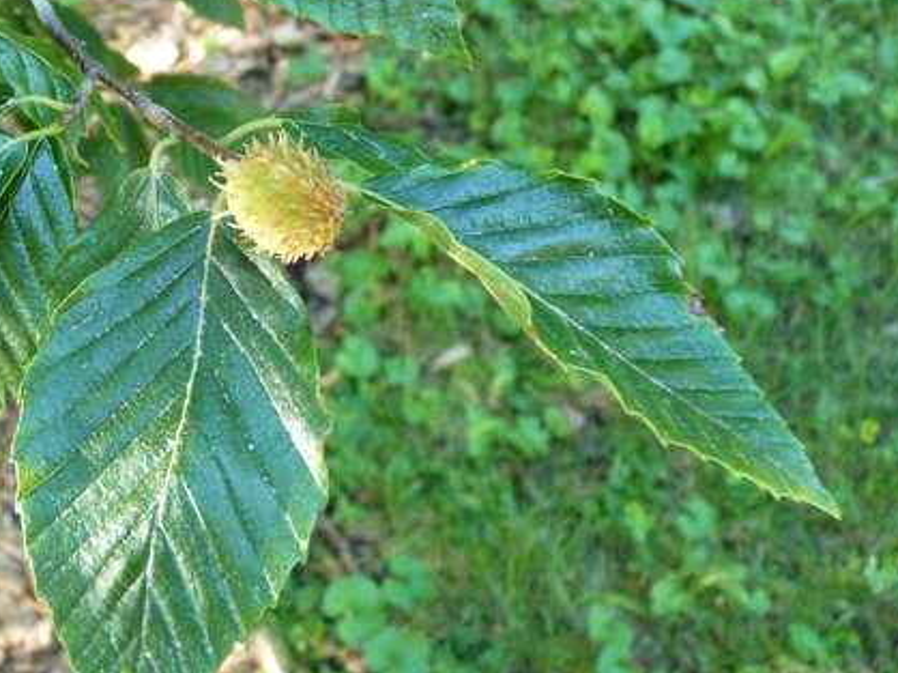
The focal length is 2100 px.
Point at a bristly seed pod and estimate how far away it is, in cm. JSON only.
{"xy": [284, 198], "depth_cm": 32.8}
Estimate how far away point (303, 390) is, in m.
0.32
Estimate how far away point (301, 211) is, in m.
0.33
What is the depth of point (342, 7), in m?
0.36
